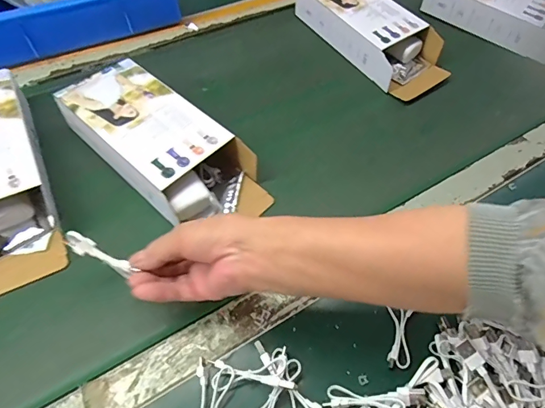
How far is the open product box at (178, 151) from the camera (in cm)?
46.2
